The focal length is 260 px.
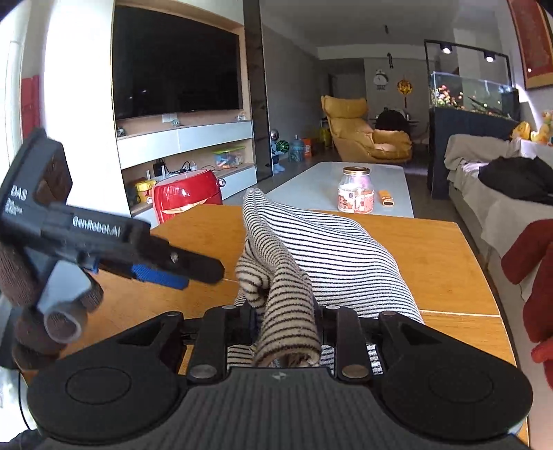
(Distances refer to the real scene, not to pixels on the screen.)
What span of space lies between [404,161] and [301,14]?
10.252 feet

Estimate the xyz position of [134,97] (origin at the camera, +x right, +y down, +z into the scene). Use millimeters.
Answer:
(-1063, -1010, 1474)

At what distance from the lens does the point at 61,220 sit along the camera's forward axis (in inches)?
4.33

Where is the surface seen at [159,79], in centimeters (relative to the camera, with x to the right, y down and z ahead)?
(-96.0, -124.6, 162.0)

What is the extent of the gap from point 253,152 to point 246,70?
994mm

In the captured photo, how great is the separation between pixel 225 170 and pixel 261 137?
72.6 cm

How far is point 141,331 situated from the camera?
0.239 ft

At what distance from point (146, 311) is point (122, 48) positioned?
1963mm

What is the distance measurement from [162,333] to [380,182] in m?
1.239

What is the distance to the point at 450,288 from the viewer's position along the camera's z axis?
25.0 cm

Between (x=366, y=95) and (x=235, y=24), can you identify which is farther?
(x=366, y=95)

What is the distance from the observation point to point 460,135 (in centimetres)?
169.2

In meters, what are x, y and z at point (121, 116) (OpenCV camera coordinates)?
(-1.115, -0.838, 1.427)

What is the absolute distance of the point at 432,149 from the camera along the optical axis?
2070mm

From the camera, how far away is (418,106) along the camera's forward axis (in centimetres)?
459.1

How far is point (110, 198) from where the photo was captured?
139.2cm

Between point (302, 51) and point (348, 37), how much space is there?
3.540 feet

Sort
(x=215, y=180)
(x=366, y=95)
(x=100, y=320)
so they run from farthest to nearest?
1. (x=366, y=95)
2. (x=215, y=180)
3. (x=100, y=320)

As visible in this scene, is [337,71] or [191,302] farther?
[337,71]

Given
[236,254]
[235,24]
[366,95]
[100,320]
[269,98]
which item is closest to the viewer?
[100,320]

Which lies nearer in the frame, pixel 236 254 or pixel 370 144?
pixel 236 254

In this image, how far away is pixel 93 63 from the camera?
100.7cm

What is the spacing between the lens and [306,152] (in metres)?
4.512
